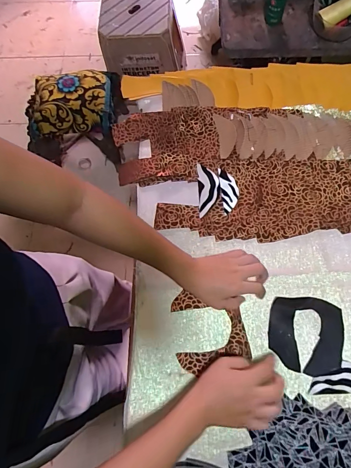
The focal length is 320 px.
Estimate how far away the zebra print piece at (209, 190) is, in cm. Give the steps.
Endpoints: (199, 164), (202, 217)
Actual size: about 10.1 cm
Size in the image = sqrt((202 - 199)^2 + (217 - 164)^2) = 53 px
Depth = focal length * actual size / size in the image = 320 * 10.1 / 53 = 61.0 cm
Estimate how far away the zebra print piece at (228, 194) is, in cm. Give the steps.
Endpoints: (223, 169), (228, 214)
Actual size: about 8.5 cm
Size in the image = sqrt((228 - 223)^2 + (214 - 169)^2) = 45 px
Depth = focal length * actual size / size in the image = 320 * 8.5 / 45 = 60.4 cm
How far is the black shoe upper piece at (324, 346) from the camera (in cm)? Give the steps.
Endpoints: (311, 297), (311, 377)
Actual size: about 12.8 cm
Size in the image = 377 - 297 = 80 px
Depth = focal length * actual size / size in the image = 320 * 12.8 / 80 = 51.2 cm
